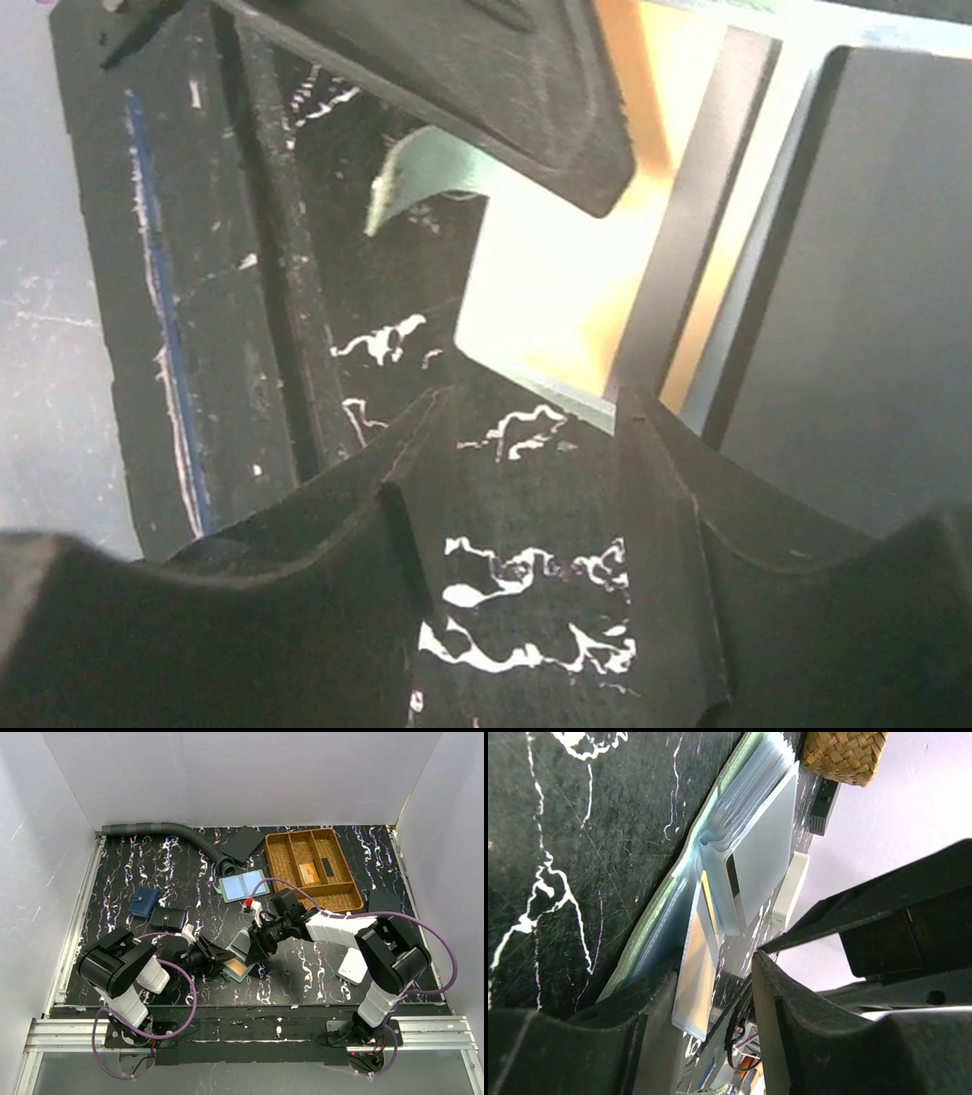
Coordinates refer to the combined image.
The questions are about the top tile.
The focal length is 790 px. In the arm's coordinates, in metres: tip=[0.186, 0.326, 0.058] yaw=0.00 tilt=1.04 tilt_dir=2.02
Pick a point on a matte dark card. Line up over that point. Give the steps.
Matte dark card: pixel (935, 295)
Where the gripper would land: (651, 384)
Error right in the image ≈ 0.067 m
Error up in the image ≈ 0.019 m
Image right, in the arm's axes = (cos(yaw), sin(yaw)) = (cos(0.00), sin(0.00)) = (1.000, 0.000)
Image up, in the arm's axes = (-sin(yaw), cos(yaw)) = (0.000, 1.000)
Move = error right × image right + error up × image up = 0.067 × (1.000, 0.000) + 0.019 × (0.000, 1.000) = (0.067, 0.019) m
New position = tip + move = (0.186, 0.326) + (0.067, 0.019) = (0.253, 0.345) m
Distance to move = √(0.067² + 0.019²) = 0.070 m
Lined up before moving (within 0.02 m)? 0.070 ≥ 0.02, so no
